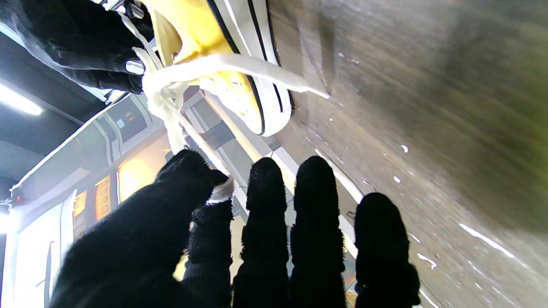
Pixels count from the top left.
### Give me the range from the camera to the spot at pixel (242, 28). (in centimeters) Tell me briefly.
13.7 cm or so.

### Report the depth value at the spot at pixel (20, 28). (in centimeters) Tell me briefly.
Around 19.1 cm.

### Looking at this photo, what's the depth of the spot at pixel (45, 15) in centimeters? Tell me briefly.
I'd estimate 18.3 cm.

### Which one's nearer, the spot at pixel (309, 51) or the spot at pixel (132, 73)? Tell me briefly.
The spot at pixel (309, 51) is nearer the lens.

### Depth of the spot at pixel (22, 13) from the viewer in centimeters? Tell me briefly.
The camera is 18.3 cm from the spot at pixel (22, 13).

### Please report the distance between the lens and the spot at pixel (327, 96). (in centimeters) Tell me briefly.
15.7 cm from the camera.

